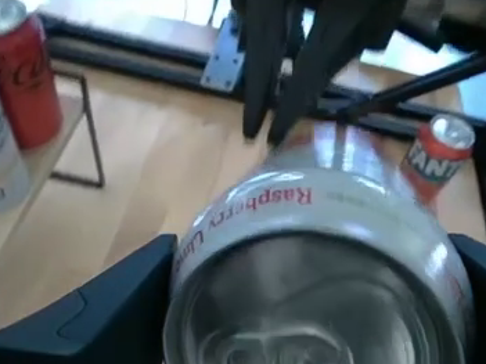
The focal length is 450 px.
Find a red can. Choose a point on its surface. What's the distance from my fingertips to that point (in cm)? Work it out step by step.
Where the fingertips would meet: at (293, 253), depth ~ 11.0 cm
Red can: at (439, 151), depth ~ 53.3 cm
Forward = object depth - fingertip depth = 53.3 - 11.0 = 42.3 cm
Right of the fingertips ~ 21.4 cm
Down from the fingertips ~ -4.7 cm
Straight-line distance = sqrt(forward**2 + right**2 + down**2) = sqrt(42.3**2 + 21.4**2 + (-4.7)**2) = 47.6 cm
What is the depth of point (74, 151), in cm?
58.4
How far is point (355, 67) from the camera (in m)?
0.777
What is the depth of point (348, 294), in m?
0.082
